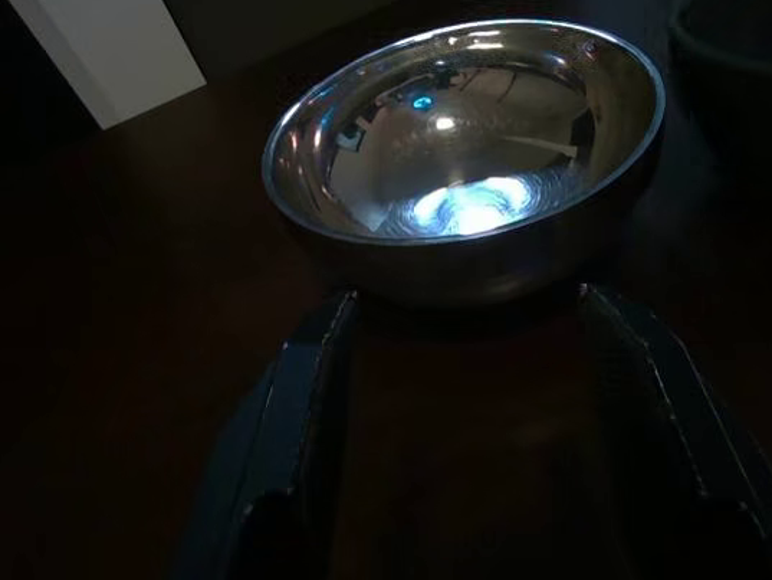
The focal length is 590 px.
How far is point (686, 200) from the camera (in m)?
0.263
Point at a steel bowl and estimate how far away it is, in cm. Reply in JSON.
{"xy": [463, 163], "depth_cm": 29.0}
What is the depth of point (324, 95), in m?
0.283
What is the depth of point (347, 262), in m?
0.207
